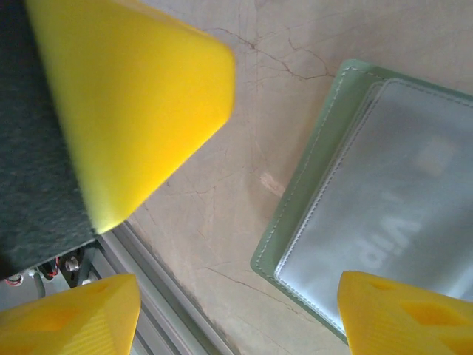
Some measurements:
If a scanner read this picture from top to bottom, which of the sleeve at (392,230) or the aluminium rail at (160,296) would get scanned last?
the aluminium rail
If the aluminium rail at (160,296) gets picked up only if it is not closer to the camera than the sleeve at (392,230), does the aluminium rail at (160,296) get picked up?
yes
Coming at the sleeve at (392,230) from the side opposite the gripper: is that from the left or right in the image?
right
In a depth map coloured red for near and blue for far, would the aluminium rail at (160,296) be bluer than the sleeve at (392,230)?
yes
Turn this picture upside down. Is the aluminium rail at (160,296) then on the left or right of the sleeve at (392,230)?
right
